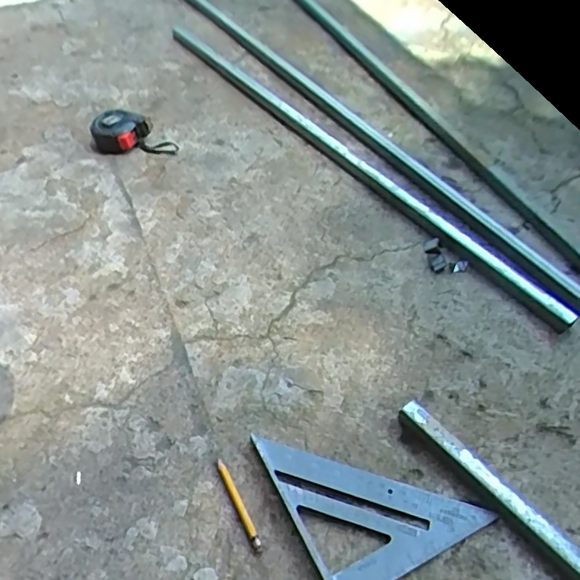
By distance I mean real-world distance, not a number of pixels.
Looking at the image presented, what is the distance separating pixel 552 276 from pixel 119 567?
24.43 inches

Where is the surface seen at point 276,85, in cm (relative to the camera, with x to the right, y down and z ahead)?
(-2.7, -40.9, 104.0)

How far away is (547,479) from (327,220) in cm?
44.7

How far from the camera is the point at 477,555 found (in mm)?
467

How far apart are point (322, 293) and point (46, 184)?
1.557 ft

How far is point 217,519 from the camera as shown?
1.597 ft

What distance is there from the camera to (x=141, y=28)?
110.7 centimetres

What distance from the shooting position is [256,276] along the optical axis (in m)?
0.69

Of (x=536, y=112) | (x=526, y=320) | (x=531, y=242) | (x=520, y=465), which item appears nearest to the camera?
(x=520, y=465)

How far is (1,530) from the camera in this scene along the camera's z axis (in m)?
0.47

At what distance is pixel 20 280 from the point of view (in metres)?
0.67

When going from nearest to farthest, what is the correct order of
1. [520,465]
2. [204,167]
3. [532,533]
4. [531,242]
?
1. [532,533]
2. [520,465]
3. [531,242]
4. [204,167]

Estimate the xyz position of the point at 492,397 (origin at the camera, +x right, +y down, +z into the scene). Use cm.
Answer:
(22.8, 12.1, 57.7)

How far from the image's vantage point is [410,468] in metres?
0.52

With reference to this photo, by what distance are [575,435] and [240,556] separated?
0.37 m

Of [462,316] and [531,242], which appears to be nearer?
[462,316]

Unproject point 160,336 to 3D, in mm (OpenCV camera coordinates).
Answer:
(-159, 57, 624)

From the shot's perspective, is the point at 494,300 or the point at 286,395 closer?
the point at 286,395

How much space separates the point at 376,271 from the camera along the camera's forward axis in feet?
2.34

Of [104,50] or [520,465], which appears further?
[104,50]

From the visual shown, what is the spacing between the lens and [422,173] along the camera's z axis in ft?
2.73

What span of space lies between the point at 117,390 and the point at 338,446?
0.833 feet

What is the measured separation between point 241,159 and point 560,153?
55.0 centimetres
